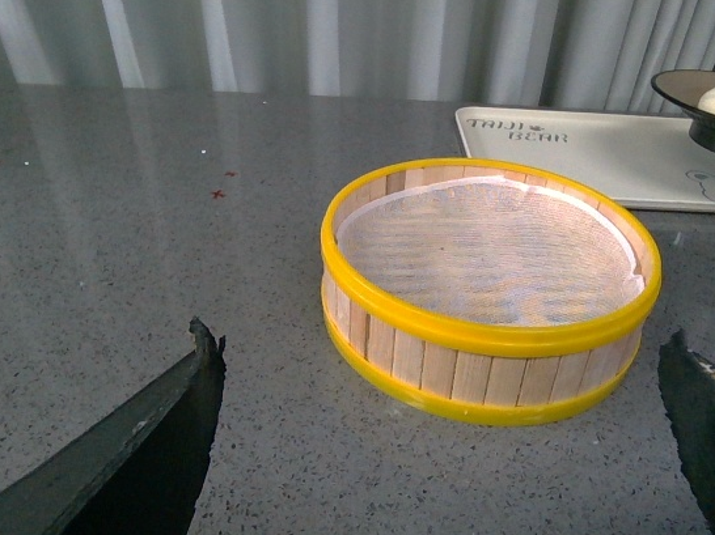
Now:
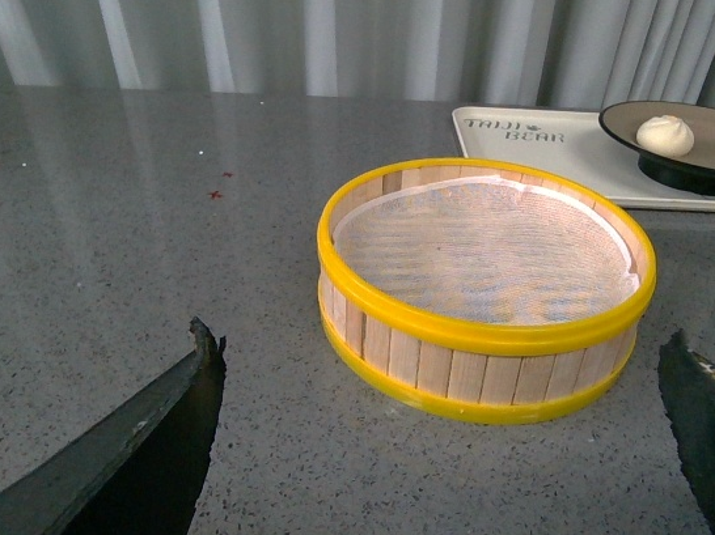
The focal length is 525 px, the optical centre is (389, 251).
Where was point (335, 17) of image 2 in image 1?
[338, 17]
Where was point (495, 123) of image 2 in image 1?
[498, 123]
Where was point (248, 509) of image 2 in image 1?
[251, 510]
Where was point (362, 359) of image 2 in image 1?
[365, 359]
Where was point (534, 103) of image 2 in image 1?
[537, 104]
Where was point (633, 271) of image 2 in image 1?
[637, 272]
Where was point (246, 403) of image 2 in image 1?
[249, 403]
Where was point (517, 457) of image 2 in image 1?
[522, 458]
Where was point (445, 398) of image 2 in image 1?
[449, 399]
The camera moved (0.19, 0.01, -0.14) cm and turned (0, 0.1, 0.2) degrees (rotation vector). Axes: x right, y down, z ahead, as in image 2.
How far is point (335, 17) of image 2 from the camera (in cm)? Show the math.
Same point in image 1: (338, 17)
Lens distortion: small
Corrected for the turn = (338, 17) rotated by (0, -0.1, -0.2) degrees = (336, 17)
Disparity in x = 336 - 335 = 1 px, too small to triangulate
Depth ≈ 71.5 cm
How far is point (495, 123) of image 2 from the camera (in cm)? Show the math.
Same point in image 1: (498, 123)
Lens distortion: small
Corrected for the turn = (498, 123) rotated by (0, -0.1, -0.2) degrees = (497, 123)
Disparity in x = 497 - 495 = 2 px, too small to triangulate
Depth ≈ 73.7 cm
